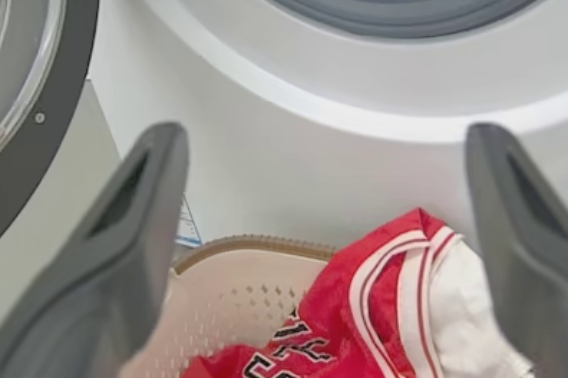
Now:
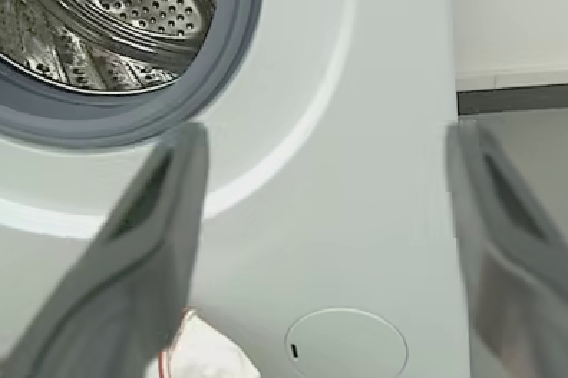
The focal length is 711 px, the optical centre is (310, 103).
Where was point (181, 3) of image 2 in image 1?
out of view
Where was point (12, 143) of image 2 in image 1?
[292, 18]
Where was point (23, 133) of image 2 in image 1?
[307, 9]
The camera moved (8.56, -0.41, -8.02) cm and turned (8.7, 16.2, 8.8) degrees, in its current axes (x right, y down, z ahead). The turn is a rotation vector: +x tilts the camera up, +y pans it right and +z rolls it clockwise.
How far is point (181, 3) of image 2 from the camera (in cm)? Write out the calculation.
Same point in image 1: out of view, so can't triangulate
Estimated depth ≈ 94.0 cm
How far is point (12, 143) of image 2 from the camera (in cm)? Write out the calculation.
Same point in image 1: (292, 18)
Lens distortion: small
Corrected for the turn = (292, 18) rotated by (-8.7, -16.2, -8.8) degrees = (80, 145)
Disparity in x = 80 - 12 = 68 px
Pixels from centre = 80 - 310 = -230 px
Depth = (focal length * move right - pixels from centre * move ahead) / disparity = (711 * 8.56 - (-230) * (-8.02)) / 68 = (6086.16 - 1844.6) / 68 = 4241.56 / 68 = 62.4 cm
